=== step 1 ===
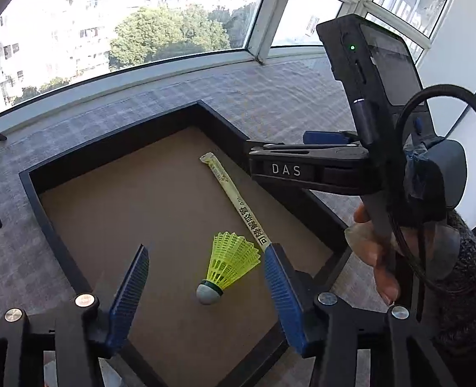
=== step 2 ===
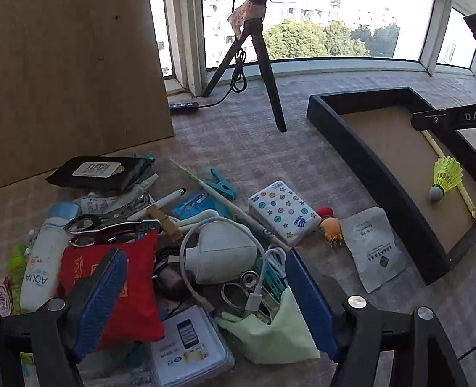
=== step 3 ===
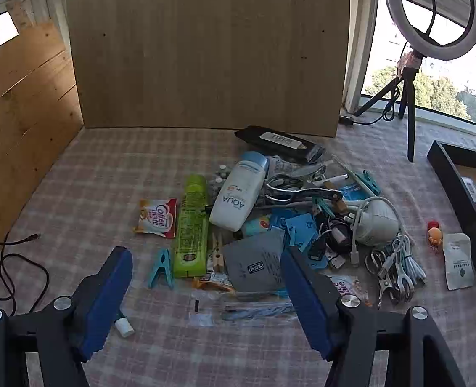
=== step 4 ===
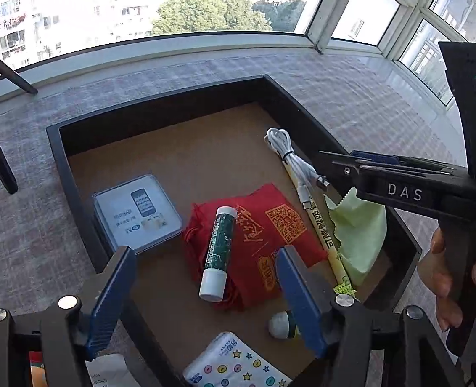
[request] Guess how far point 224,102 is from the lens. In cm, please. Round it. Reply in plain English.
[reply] Somewhere near 35 cm.
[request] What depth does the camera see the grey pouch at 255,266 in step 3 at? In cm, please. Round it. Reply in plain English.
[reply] The grey pouch at 255,266 in step 3 sits about 29 cm away.
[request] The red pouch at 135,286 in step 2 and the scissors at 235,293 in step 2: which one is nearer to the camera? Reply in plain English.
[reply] That would be the red pouch.
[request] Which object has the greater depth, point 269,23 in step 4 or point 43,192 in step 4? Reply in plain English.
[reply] It's point 269,23 in step 4.
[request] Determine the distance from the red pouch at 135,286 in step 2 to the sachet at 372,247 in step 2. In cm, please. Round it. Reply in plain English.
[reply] Around 26 cm, point to point.
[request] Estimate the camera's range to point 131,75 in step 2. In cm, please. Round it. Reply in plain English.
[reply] Around 32 cm.
